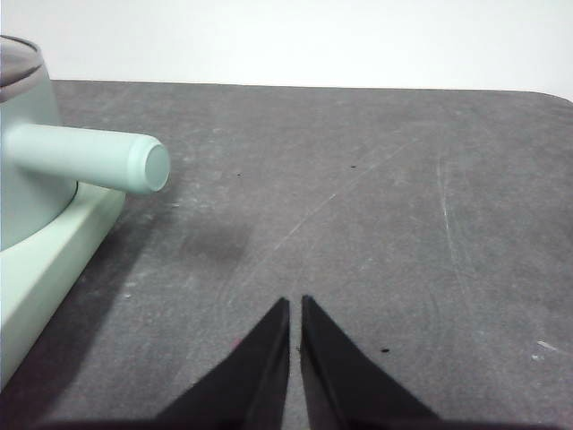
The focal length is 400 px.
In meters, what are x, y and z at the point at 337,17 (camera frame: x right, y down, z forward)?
(0.067, -0.301, 0.622)

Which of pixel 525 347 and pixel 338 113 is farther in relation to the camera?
pixel 338 113

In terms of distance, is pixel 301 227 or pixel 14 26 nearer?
pixel 301 227

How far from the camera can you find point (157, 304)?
10.75 inches

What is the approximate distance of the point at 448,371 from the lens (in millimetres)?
235

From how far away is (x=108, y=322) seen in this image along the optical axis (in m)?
0.26

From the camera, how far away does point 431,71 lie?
0.66 m

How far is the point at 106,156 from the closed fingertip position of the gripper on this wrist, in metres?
0.14

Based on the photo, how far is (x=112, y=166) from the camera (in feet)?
0.66

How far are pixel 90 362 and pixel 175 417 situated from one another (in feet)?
0.66

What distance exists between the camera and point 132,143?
7.96 inches

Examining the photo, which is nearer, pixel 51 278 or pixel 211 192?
pixel 51 278

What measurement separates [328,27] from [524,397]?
22.42 inches

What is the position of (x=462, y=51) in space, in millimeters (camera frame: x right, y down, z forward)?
(265, -255, 637)

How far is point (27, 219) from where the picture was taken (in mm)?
238

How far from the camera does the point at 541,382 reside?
0.23 meters

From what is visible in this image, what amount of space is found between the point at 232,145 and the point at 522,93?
19.78 inches

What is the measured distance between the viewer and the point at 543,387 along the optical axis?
22.8 centimetres

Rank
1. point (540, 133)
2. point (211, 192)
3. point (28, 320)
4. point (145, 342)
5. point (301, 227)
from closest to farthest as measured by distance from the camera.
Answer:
point (28, 320) → point (145, 342) → point (301, 227) → point (211, 192) → point (540, 133)

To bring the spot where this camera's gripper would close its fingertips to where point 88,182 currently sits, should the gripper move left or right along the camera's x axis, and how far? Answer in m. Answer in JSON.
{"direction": "left", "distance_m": 0.110}

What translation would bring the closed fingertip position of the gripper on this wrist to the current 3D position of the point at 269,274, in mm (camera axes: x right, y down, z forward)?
(-19, 16, 176)

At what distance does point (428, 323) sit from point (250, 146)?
0.30 meters

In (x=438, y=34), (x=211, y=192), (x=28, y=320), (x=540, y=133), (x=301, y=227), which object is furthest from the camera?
(x=438, y=34)

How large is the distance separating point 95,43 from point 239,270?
544 millimetres

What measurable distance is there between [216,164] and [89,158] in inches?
9.40

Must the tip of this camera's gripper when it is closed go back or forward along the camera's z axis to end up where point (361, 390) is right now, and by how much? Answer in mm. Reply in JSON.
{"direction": "back", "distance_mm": 50}

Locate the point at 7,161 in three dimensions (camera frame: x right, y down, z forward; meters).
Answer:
(-0.153, -0.028, 0.216)
